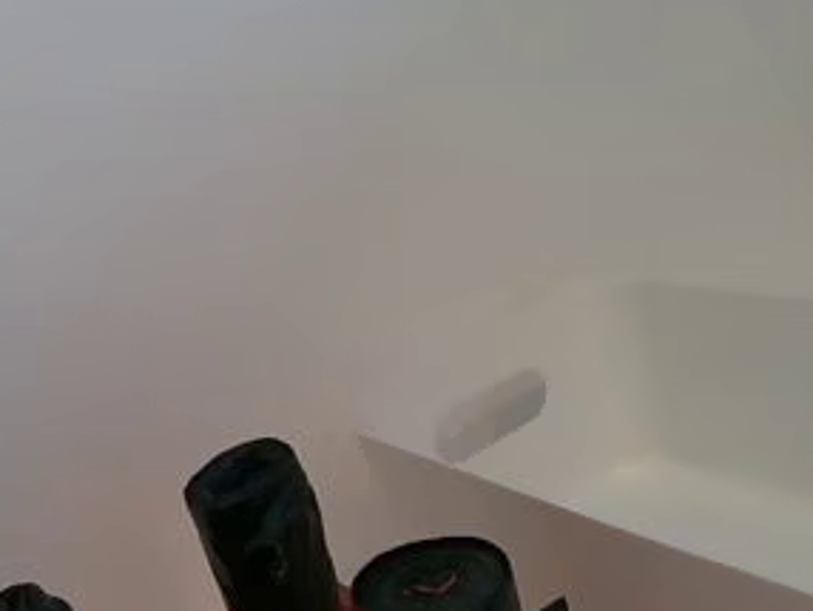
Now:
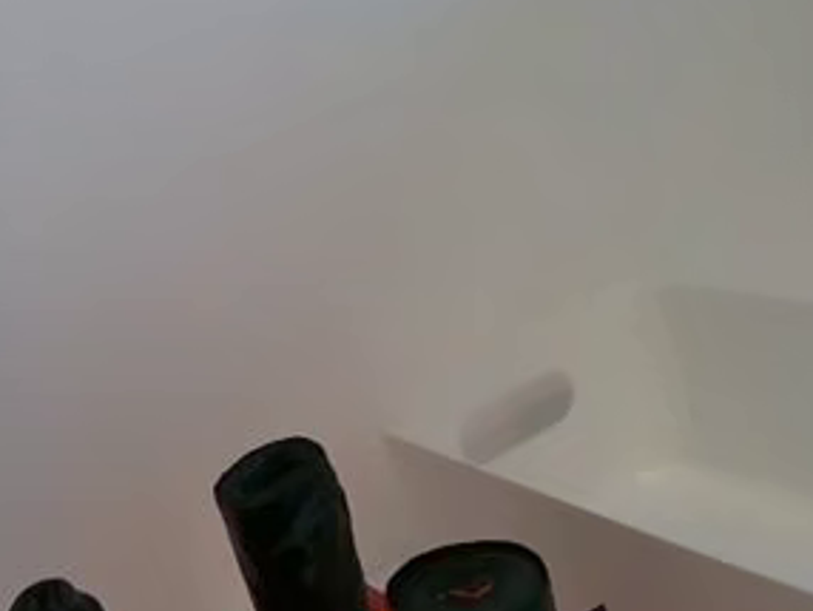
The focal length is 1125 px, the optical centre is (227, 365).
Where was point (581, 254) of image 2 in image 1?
[550, 252]
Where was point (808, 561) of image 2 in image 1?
[777, 552]
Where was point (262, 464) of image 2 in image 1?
[232, 466]
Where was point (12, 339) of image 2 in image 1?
out of view
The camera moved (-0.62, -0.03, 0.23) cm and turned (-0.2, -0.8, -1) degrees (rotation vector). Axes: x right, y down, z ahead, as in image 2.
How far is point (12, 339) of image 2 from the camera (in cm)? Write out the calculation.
In image 1: out of view, so can't triangulate
Depth ≈ 51.0 cm
